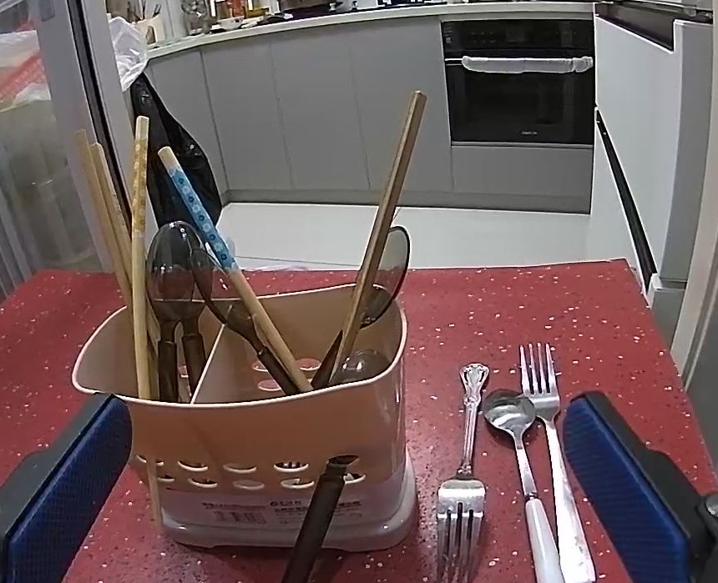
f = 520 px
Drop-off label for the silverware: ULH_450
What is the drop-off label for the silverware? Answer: The drop-off label for the silverware is ULH_450.
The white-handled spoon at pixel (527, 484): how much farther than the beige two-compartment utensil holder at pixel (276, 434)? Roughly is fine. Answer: about 0.07m
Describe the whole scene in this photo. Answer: A beige holder filled with wooden sticks and dark translucent utensils stands on a red speckled surface, with two forks and a spoon lying to its right. Two blue gripper jaws reach in from the lower corners. Behind the table is a kitchen with grey cabinets and a black built-in oven.
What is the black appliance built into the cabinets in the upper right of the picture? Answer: It is an oven.
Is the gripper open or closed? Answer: The gripper is open, with its jaws spread wide apart.
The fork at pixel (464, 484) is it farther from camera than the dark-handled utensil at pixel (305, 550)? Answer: yes
